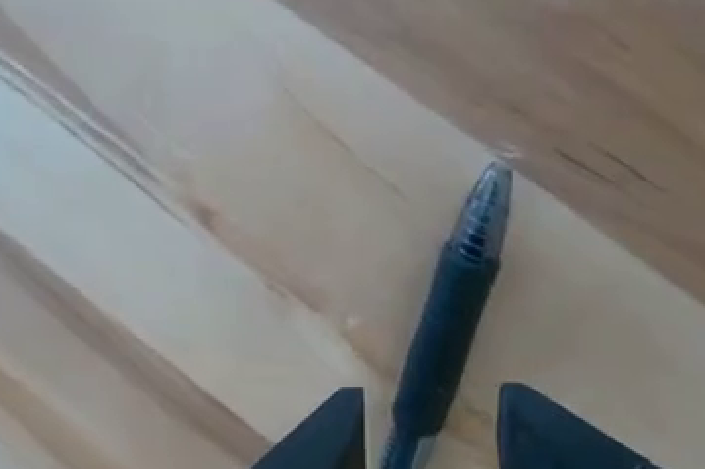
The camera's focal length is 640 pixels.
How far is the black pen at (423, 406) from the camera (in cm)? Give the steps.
True size: about 1.1 cm
Endpoints: (395, 397), (446, 414)
Size in the image = sqrt((446 - 395)^2 + (414 - 397)^2) = 54 px
Distance = focal length * true size / size in the image = 640 * 1.1 / 54 = 13.0 cm
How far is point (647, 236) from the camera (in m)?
0.10
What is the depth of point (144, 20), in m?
0.13
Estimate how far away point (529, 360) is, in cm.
12.2
